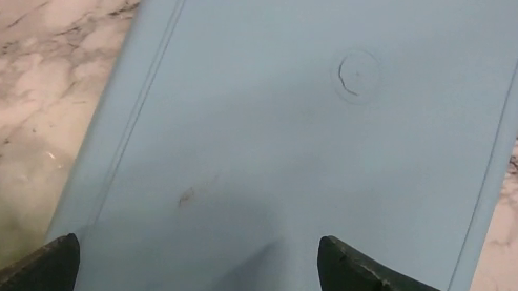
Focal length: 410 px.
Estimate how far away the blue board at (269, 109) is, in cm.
17.8
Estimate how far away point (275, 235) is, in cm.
17.0
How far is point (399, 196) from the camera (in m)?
0.177
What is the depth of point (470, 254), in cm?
17.9
